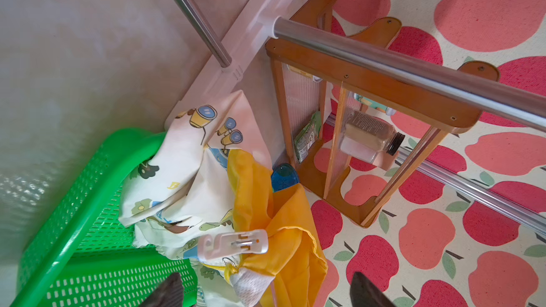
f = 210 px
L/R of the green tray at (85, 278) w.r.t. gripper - left
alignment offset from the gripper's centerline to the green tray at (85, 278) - left by 0.246 m, down by 0.174 m
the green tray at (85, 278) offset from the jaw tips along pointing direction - 0.126 m
